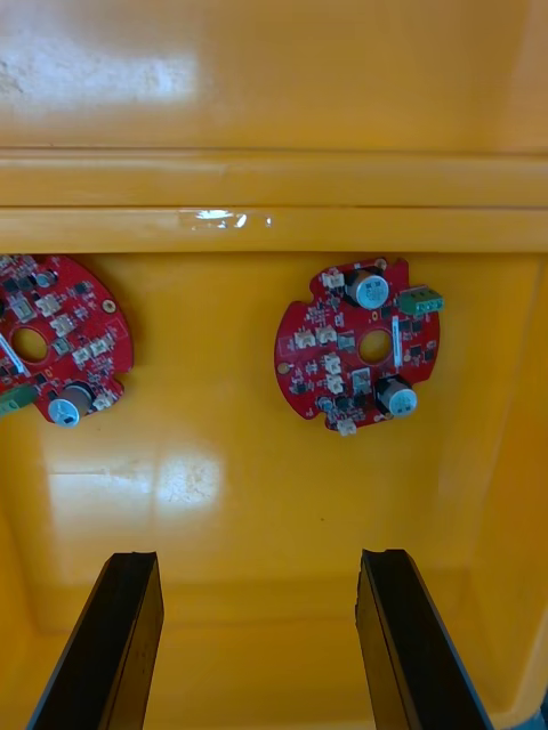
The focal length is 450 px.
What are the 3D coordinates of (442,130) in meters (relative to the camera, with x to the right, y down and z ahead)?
(0.082, -0.102, 0.203)

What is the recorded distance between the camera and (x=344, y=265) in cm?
21.4

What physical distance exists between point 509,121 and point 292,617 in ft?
1.081

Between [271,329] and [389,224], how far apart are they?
0.310 ft

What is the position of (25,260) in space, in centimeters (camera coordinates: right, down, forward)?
(-10.8, -4.3, 20.3)

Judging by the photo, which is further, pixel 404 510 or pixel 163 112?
pixel 404 510

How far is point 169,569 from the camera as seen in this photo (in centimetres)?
29.4

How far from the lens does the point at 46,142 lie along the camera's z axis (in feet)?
0.644

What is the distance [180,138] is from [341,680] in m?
0.335

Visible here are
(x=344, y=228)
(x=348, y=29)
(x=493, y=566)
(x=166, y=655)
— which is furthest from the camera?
(x=166, y=655)

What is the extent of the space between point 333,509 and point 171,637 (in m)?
0.150

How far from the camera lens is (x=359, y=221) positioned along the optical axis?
15.3 cm

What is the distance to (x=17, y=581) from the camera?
0.286m

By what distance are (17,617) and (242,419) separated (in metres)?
0.205

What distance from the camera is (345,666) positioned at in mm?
297

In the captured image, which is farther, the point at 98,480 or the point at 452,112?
the point at 98,480

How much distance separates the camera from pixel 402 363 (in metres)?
0.240

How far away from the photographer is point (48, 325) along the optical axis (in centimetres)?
21.7

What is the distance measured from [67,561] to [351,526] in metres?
0.185

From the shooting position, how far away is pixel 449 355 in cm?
24.7

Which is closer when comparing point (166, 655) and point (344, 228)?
point (344, 228)

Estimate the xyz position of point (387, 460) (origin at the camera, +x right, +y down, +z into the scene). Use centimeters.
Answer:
(7.5, 6.4, 27.0)

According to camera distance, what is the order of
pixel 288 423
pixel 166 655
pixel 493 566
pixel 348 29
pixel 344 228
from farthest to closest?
pixel 166 655 → pixel 493 566 → pixel 288 423 → pixel 348 29 → pixel 344 228
